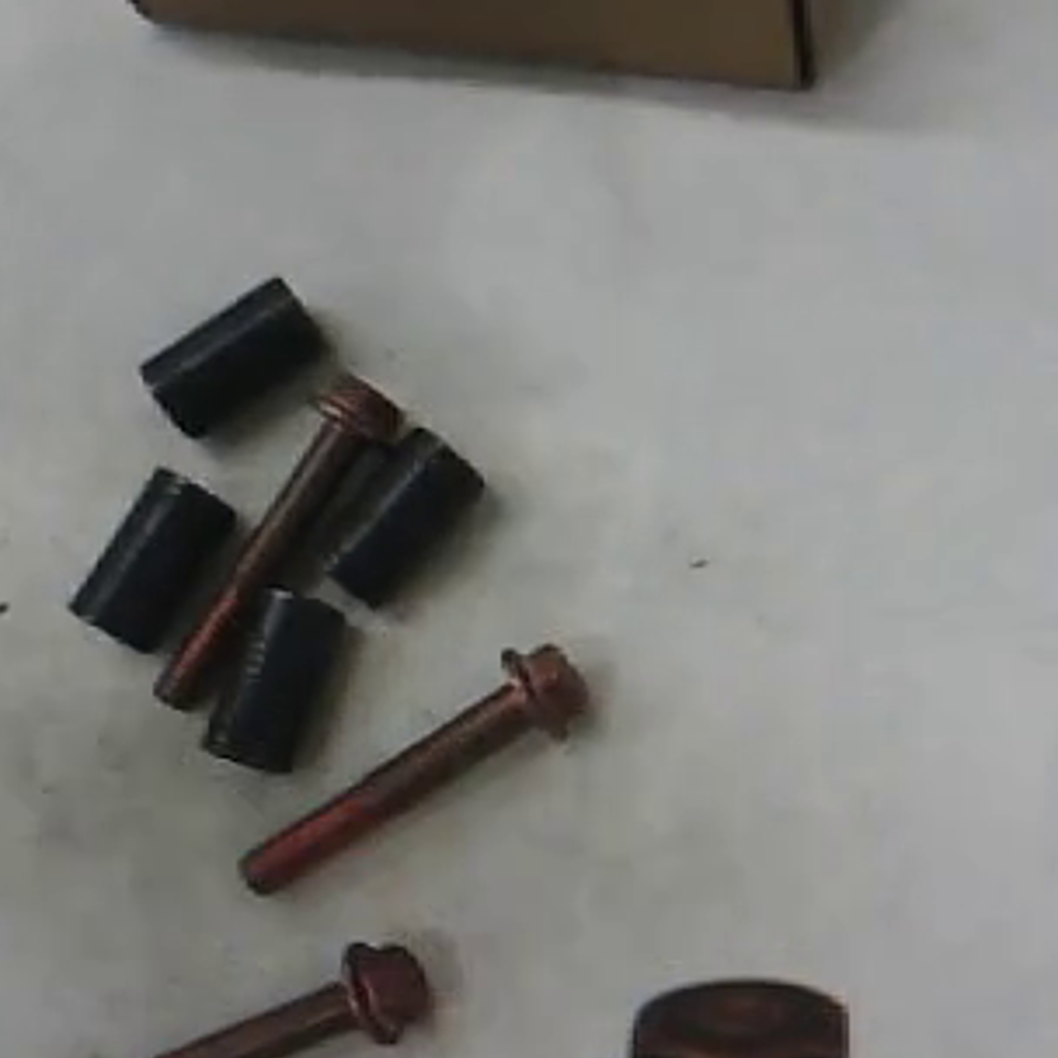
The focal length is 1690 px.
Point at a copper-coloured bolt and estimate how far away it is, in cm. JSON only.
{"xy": [356, 412], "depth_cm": 32.5}
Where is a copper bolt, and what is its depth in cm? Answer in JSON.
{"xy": [381, 993], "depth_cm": 30.9}
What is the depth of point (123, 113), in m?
0.360
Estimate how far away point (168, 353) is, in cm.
33.6
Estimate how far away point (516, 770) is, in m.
0.325
